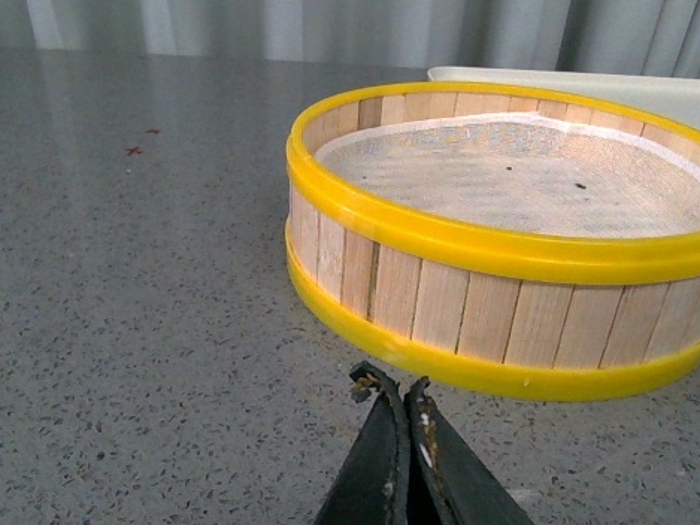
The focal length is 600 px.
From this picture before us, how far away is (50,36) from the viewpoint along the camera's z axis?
2.335ft

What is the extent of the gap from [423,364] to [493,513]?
160 mm

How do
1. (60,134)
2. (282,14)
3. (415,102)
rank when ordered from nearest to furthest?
(415,102)
(60,134)
(282,14)

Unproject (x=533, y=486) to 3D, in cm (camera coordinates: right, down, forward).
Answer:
(5.9, 7.2, 18.8)

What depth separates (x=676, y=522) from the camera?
17.9 cm

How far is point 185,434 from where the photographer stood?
0.651 ft

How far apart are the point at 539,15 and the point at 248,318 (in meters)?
0.596

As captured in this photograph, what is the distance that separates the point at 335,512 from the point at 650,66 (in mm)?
792

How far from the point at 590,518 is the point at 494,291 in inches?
3.03

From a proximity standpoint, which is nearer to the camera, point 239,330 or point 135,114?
point 239,330

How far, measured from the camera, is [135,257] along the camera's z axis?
0.981ft

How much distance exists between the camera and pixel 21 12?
2.365ft

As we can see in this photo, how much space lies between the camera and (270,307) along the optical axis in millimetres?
267

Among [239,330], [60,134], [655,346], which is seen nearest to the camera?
[655,346]

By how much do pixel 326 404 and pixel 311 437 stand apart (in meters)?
0.018

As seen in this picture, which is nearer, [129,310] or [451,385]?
[451,385]

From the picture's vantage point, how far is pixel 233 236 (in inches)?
12.75

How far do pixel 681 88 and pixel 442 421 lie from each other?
2.437 ft

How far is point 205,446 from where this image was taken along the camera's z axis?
194 mm

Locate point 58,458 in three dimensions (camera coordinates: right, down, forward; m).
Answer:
(-0.094, 0.063, 0.187)

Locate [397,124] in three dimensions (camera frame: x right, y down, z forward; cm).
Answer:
(2.9, -8.5, 37.2)

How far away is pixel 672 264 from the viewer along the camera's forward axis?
20.1 cm

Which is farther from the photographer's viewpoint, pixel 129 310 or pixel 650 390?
pixel 129 310
